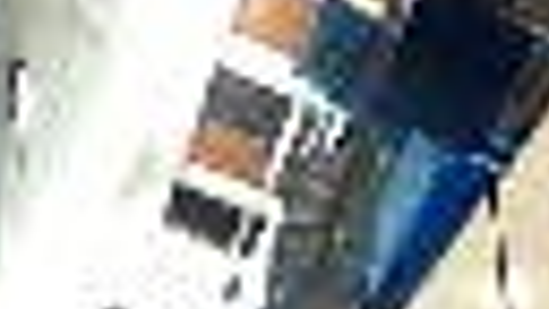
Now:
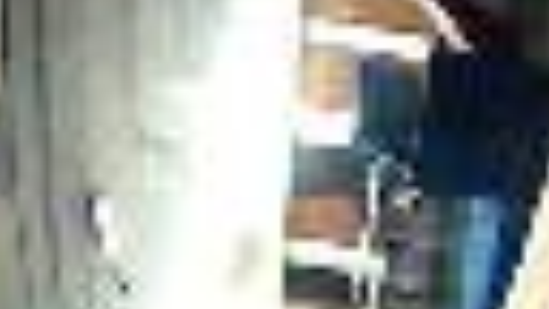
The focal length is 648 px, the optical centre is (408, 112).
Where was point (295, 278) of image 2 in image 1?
[183, 201]
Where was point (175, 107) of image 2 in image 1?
[116, 0]
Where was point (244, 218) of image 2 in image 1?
[150, 129]
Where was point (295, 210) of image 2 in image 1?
[200, 135]
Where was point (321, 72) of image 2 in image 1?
[263, 5]
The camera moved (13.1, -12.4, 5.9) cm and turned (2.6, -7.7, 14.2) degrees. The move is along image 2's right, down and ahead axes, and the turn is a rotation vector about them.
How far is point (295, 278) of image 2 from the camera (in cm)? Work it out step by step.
Match in image 1: (183, 201)
Lens distortion: too large to triangulate
Depth ≈ 610.9 cm
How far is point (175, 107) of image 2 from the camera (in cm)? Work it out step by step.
Match in image 1: (116, 0)
Lens distortion: too large to triangulate
Depth ≈ 590.8 cm
